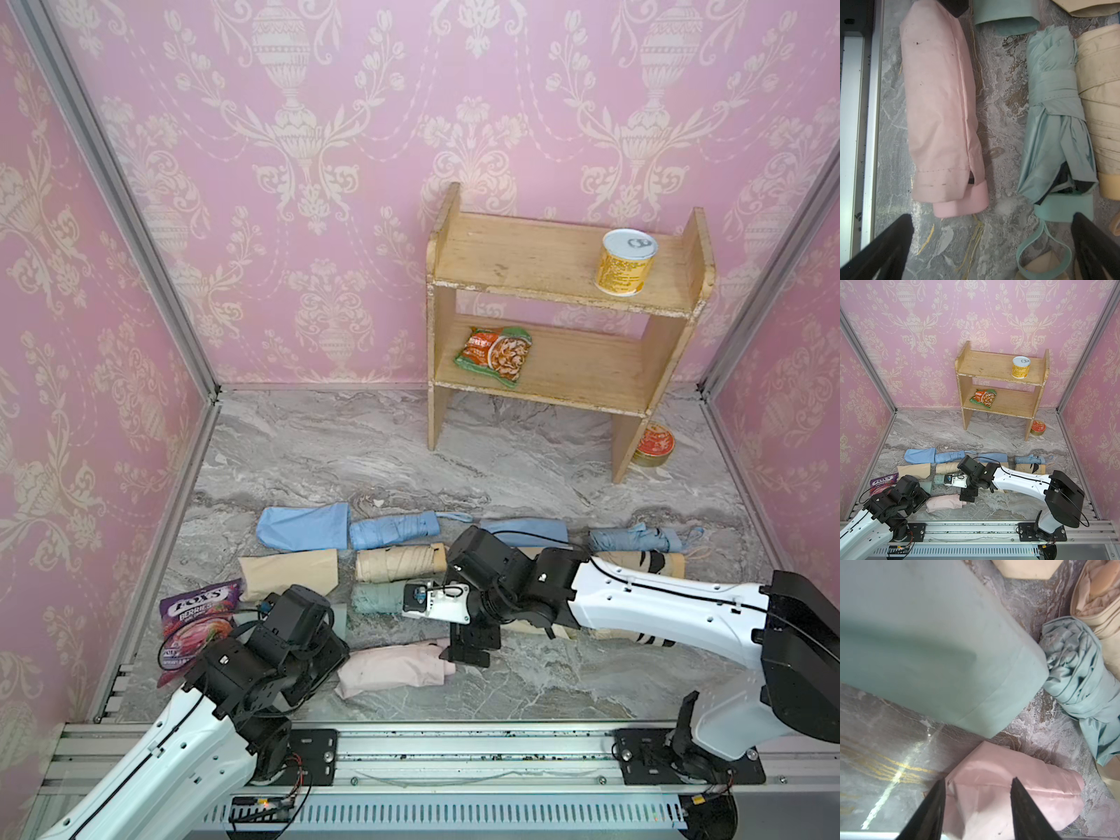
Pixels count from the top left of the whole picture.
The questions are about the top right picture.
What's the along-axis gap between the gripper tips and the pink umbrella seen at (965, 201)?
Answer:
About 4.2 centimeters
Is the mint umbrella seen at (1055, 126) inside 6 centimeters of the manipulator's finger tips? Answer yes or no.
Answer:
No
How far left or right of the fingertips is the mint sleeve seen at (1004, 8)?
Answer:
1.3 centimeters right
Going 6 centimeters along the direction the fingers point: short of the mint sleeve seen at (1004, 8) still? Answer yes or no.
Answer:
Yes
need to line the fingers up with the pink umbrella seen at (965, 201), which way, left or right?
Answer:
Left
